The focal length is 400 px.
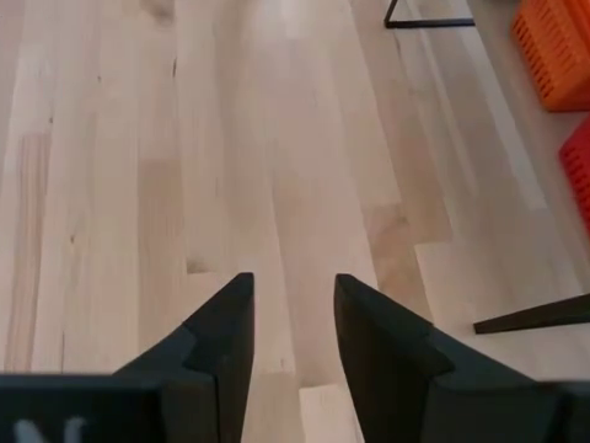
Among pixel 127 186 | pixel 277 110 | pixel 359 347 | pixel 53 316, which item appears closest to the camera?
pixel 359 347

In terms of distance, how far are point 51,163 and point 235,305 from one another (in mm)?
421

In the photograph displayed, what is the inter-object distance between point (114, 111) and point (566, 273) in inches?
20.75

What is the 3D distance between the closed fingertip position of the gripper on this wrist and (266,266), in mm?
293

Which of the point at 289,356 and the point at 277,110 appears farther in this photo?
the point at 277,110

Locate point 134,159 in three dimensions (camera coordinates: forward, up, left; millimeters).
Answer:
(422, 68, 176)

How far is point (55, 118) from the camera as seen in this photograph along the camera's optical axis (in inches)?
16.82

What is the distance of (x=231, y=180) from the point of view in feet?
1.41

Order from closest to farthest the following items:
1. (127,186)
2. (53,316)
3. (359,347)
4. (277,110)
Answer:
(359,347) < (53,316) < (127,186) < (277,110)

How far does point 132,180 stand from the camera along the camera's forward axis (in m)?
0.41

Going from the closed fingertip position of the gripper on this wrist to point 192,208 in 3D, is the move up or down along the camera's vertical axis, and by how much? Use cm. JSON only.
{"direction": "up", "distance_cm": 3.2}

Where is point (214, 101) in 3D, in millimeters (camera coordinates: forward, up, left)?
(465, 142, 96)

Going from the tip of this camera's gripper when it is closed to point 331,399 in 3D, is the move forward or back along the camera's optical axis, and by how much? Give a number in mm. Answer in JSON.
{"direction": "forward", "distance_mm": 254}

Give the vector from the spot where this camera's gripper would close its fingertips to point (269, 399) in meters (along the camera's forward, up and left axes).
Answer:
(0.245, -0.140, 0.024)

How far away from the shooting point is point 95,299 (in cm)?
36.2

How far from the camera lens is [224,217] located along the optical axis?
0.41m

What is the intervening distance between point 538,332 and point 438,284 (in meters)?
0.11

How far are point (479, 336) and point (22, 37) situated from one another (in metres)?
0.62

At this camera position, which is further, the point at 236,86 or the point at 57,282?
the point at 236,86

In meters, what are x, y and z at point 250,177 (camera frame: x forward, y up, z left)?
(0.434, 0.048, 0.050)

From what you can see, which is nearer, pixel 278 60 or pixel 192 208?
pixel 192 208

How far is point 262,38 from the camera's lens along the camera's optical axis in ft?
1.68

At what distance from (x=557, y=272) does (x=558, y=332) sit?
2.55 inches

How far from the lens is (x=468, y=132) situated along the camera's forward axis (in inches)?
19.79

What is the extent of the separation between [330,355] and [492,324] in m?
0.16

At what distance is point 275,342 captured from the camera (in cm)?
37.4

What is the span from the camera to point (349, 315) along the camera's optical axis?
3.50 inches
